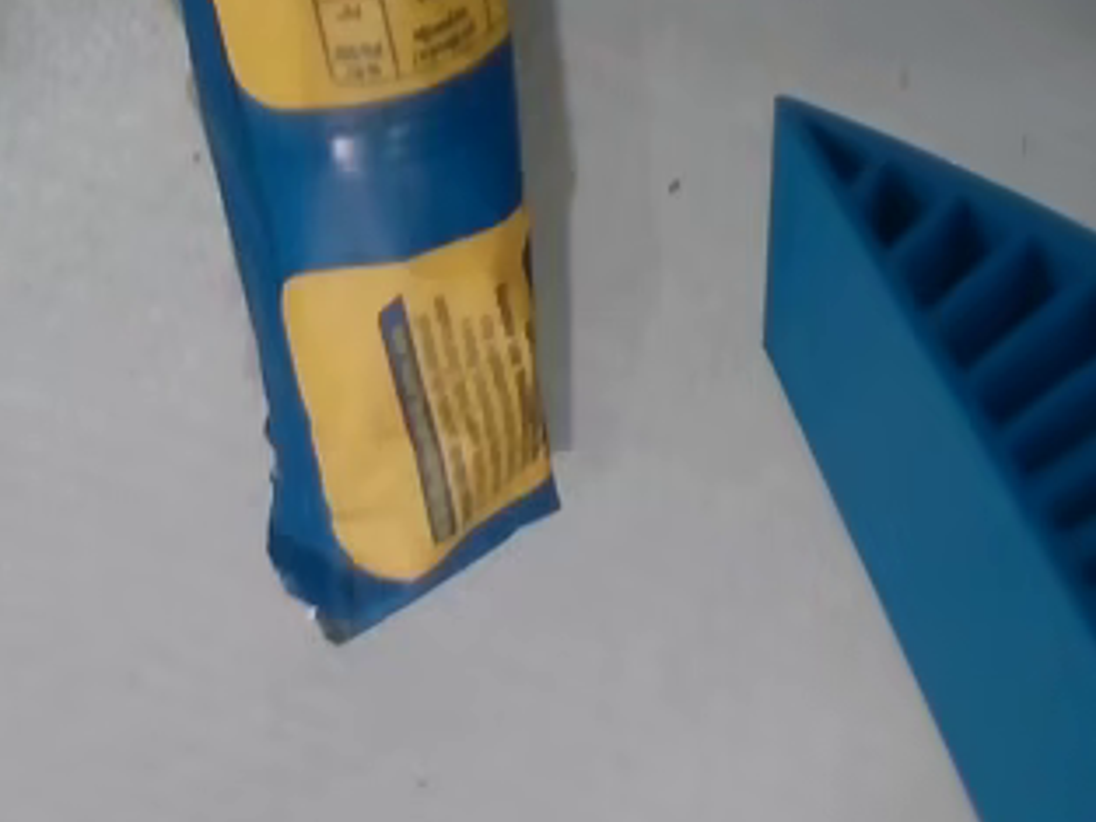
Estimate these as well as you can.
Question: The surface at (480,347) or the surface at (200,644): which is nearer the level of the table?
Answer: The surface at (200,644)

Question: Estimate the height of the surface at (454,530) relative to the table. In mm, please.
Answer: Approximately 25 mm

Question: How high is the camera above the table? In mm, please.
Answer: Approximately 246 mm

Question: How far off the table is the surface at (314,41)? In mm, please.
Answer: Approximately 28 mm

